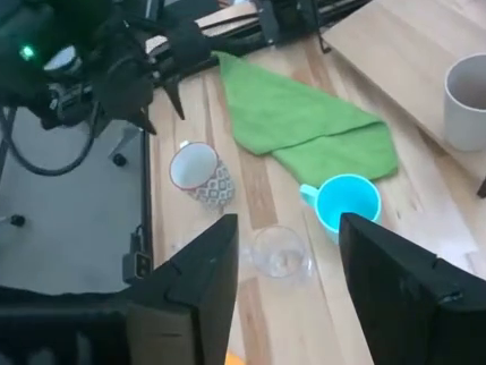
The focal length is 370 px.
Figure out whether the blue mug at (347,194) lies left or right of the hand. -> Right.
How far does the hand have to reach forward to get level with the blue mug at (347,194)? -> Around 38.6 centimeters forward.
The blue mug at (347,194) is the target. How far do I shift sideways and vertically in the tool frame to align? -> Go 12.4 centimeters right and 17.4 centimeters down.
